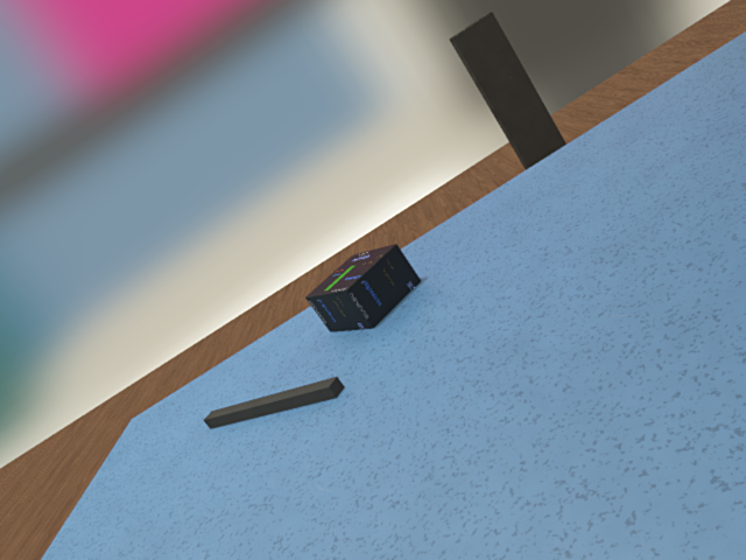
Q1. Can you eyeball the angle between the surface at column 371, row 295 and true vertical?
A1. 0 degrees

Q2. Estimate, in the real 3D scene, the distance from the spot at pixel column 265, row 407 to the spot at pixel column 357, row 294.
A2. 13.0 cm

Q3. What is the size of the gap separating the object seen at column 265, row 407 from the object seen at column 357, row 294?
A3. 9.0 cm

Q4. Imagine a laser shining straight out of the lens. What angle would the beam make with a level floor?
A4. 15 degrees

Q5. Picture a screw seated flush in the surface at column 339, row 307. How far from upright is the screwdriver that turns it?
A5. 90 degrees

